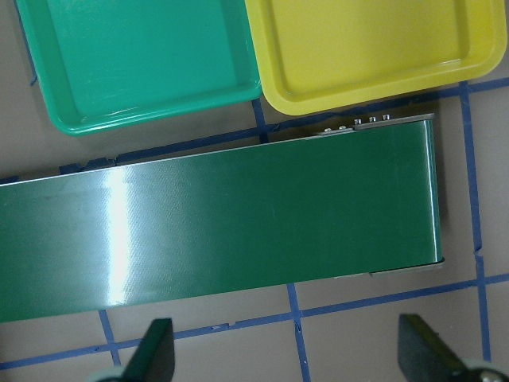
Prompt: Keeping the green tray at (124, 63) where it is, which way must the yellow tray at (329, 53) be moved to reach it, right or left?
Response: left

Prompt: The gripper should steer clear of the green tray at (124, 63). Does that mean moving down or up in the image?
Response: down

